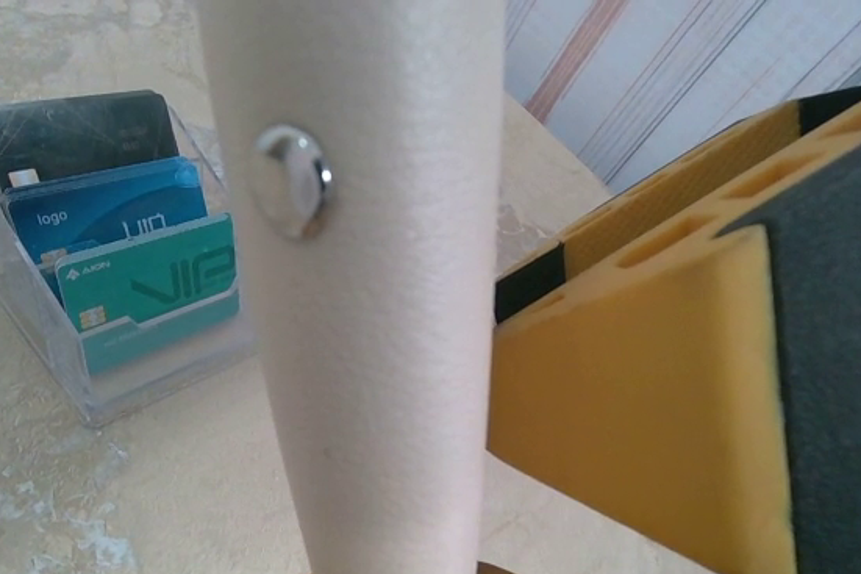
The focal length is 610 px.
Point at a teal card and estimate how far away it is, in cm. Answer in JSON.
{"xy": [144, 293], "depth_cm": 27.7}
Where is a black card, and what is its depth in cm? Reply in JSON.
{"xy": [71, 136], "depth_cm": 26.7}
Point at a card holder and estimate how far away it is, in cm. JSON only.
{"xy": [110, 374], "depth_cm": 26.8}
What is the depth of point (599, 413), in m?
0.07
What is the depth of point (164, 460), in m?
0.27
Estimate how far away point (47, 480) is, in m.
0.25
